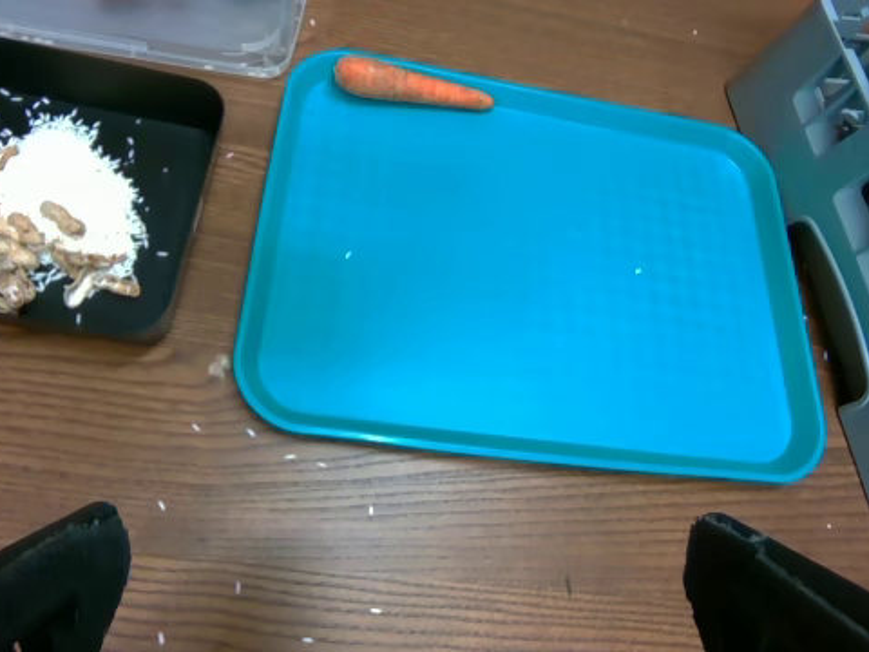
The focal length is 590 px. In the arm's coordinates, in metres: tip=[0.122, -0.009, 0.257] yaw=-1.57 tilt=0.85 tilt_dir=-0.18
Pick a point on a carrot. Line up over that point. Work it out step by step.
Carrot: pixel (368, 78)
Going straight down, the gripper lands at: (313, 554)
Offset right in the image ≈ 0.015 m
Offset up in the image ≈ 0.332 m
Image right, in the arm's axes = (cos(yaw), sin(yaw)) = (cos(-1.57), sin(-1.57)) = (0.001, -1.000)
Image up, in the arm's axes = (-sin(yaw), cos(yaw)) = (1.000, 0.001)
Move = offset right × image right + offset up × image up = 0.015 × (0.001, -1.000) + 0.332 × (1.000, 0.001) = (0.332, -0.015) m
New position = tip + move = (0.122, -0.009) + (0.332, -0.015) = (0.454, -0.024) m
Distance to move = √(0.332² + (-0.015)²) = 0.332 m
Already lined up (within 0.02 m)? 0.332 ≥ 0.02, so no
